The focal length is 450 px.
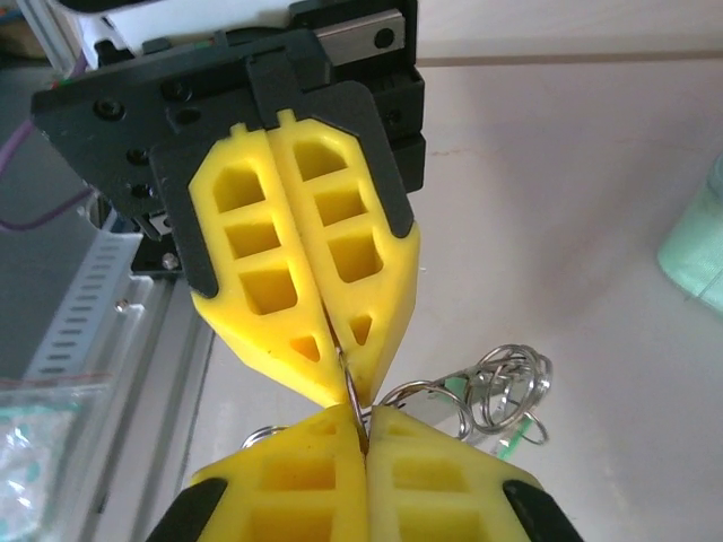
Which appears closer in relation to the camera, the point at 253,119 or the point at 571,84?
the point at 253,119

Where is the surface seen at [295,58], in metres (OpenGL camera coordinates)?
(-0.016, 0.052, -0.107)

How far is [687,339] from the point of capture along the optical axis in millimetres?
321

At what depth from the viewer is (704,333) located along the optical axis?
1.061 ft

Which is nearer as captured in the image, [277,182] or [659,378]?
[277,182]

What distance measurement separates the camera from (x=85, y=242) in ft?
1.317

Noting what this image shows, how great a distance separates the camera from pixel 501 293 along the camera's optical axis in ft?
1.159

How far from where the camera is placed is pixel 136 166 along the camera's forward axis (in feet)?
0.393

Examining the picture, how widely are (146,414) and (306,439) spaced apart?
0.878ft

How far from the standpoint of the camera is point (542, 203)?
419mm

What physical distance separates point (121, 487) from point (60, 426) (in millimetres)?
59

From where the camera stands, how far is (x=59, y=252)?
1.292ft

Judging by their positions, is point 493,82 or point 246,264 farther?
point 493,82

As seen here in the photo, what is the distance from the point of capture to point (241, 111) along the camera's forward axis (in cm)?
10.5

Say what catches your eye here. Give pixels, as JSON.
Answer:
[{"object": "keyring", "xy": [497, 390]}]

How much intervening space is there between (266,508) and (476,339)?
11.24 inches

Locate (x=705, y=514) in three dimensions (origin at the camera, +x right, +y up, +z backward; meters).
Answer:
(0.195, -0.137, -0.249)

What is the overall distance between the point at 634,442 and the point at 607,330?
0.272ft
